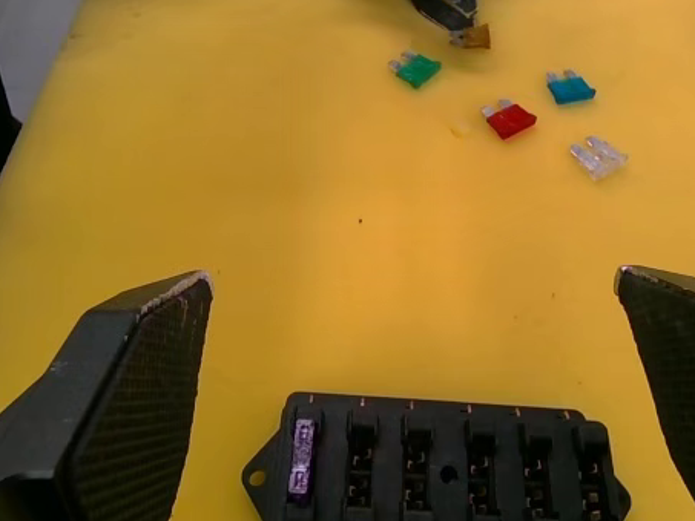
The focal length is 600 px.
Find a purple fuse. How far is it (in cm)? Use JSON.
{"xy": [303, 455], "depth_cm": 15.0}
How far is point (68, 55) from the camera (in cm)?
27.5
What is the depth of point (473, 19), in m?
0.27
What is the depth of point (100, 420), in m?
0.06
